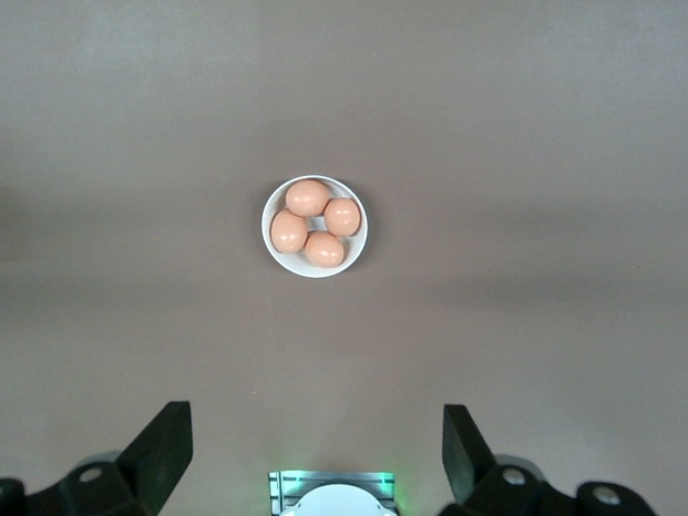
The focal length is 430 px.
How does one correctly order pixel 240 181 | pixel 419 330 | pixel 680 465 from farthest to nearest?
1. pixel 680 465
2. pixel 419 330
3. pixel 240 181

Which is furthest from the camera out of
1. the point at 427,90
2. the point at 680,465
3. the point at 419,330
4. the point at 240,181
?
the point at 680,465

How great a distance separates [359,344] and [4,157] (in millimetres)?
496

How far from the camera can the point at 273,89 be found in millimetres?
482

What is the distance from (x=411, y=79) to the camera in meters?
0.475

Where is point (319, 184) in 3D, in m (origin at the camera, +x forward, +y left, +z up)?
(0.485, 0.027, 0.083)

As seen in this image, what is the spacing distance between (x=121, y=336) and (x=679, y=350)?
76.9 centimetres

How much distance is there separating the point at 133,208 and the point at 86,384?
0.282 meters

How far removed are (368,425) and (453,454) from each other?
53.4cm

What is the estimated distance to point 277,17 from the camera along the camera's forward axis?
45.8cm

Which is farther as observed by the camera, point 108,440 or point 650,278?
point 108,440

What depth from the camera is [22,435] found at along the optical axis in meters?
0.651

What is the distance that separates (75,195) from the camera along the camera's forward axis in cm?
52.8

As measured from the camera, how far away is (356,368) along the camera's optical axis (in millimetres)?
601

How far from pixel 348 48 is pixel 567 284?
399mm

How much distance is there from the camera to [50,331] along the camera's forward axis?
592mm

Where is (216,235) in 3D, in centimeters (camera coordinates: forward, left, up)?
(54.1, 16.0, 2.9)

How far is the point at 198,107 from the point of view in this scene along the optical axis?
491 millimetres

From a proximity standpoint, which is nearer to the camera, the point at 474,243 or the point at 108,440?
the point at 474,243

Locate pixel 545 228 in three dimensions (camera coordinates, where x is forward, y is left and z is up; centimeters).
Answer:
(52.8, -25.1, 3.7)

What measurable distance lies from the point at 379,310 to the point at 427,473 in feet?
0.948

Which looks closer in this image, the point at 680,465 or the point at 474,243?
the point at 474,243

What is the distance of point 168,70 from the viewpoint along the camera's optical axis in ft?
1.570
